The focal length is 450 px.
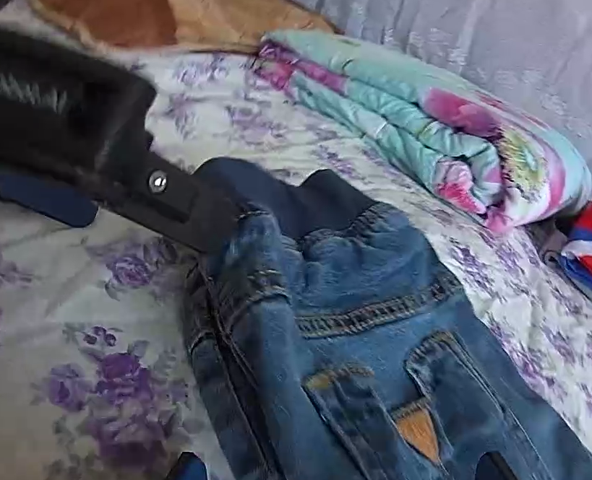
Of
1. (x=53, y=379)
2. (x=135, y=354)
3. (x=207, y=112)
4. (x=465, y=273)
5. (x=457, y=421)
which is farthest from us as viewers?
(x=207, y=112)

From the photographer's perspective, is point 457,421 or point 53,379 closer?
point 53,379

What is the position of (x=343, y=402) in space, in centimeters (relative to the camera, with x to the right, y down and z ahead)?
(1.5, 5.0, 13.1)

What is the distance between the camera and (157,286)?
18.3 centimetres

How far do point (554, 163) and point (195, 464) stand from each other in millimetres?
568

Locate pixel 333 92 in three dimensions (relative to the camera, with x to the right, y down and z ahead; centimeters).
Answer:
(4.5, -19.9, 57.1)

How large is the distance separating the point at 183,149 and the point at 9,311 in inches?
8.36

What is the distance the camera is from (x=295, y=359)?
131 millimetres

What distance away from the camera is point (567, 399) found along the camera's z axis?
0.260 meters

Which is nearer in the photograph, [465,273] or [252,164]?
[252,164]

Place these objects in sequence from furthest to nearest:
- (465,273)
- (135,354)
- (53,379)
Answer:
(465,273), (135,354), (53,379)

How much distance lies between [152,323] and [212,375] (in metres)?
0.037

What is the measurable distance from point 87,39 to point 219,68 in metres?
0.201

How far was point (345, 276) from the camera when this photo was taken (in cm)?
19.2

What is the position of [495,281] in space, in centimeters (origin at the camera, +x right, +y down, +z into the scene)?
(16.7, 3.0, 34.9)

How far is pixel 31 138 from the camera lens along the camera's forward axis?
0.079 m

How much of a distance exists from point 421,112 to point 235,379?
1.469 ft

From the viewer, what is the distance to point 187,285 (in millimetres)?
186

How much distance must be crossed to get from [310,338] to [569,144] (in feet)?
2.379

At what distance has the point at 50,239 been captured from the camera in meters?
0.184

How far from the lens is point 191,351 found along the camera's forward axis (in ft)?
0.510

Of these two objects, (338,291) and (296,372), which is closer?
(296,372)

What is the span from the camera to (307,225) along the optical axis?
0.199 metres
